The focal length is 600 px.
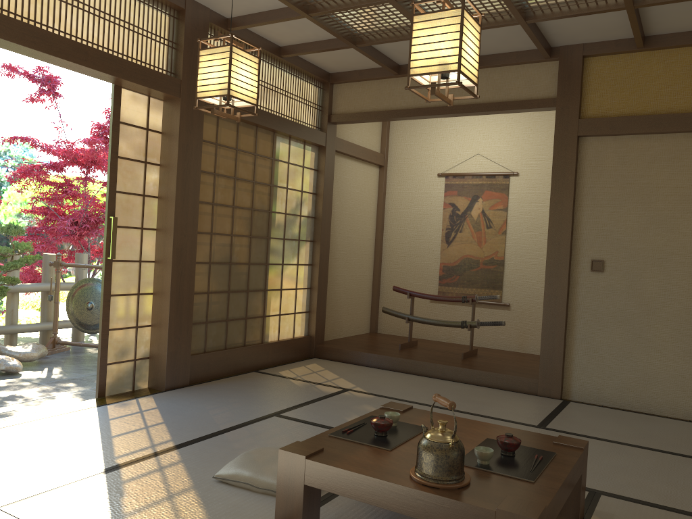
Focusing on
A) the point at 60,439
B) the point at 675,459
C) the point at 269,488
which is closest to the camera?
the point at 269,488

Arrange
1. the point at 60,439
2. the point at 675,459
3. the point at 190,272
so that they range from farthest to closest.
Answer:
the point at 190,272 → the point at 675,459 → the point at 60,439

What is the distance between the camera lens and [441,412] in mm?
4395

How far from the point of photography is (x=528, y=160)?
6.64 metres

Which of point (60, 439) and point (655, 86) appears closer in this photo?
point (60, 439)

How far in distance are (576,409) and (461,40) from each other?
135 inches

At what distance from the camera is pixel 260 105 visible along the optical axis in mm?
5476

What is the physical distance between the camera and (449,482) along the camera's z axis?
6.87 ft

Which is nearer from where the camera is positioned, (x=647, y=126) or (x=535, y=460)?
(x=535, y=460)

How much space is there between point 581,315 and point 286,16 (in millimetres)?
3414

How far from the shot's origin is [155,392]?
4.53 meters

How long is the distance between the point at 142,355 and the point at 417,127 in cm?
434

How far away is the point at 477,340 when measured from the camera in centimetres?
690

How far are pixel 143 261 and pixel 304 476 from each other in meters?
2.77

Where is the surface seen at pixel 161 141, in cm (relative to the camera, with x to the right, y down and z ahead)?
(-142, -91, 463)

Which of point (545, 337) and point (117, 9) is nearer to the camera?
point (117, 9)

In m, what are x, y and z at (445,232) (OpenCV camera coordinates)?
(1.17, -0.32, 7.10)

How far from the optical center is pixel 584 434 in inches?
160

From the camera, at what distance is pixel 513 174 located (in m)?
6.68

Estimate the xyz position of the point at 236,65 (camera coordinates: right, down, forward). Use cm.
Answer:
(-54, -95, 292)

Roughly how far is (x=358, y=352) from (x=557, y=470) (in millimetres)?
3801

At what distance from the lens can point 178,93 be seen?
14.8 feet

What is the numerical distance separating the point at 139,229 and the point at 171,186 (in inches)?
15.8
